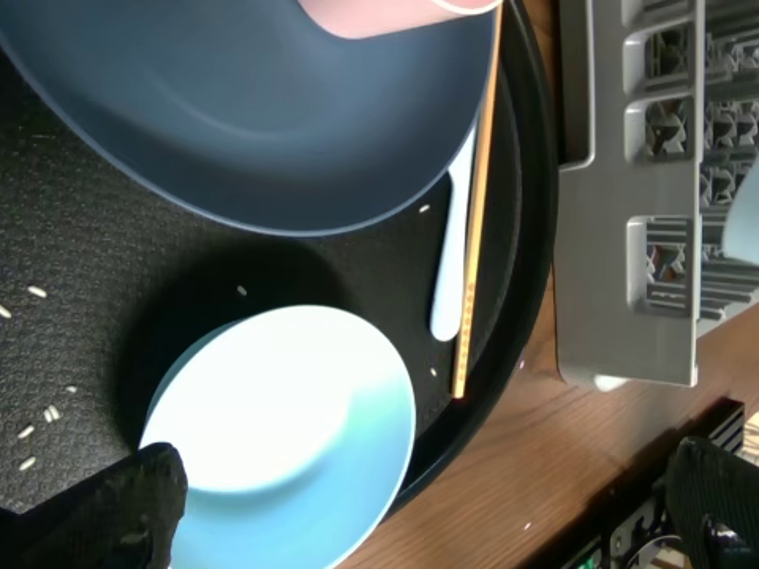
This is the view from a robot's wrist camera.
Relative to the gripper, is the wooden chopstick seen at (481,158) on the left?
no
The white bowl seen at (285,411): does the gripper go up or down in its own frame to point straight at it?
Move the gripper down.
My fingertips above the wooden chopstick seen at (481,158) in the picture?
No.
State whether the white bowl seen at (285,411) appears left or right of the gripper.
The answer is left.
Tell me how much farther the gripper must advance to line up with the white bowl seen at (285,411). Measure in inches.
About 5.0in.
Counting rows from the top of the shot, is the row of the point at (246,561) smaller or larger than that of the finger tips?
The row number is larger for the point at (246,561).
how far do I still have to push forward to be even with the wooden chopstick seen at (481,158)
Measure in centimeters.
23.6cm.
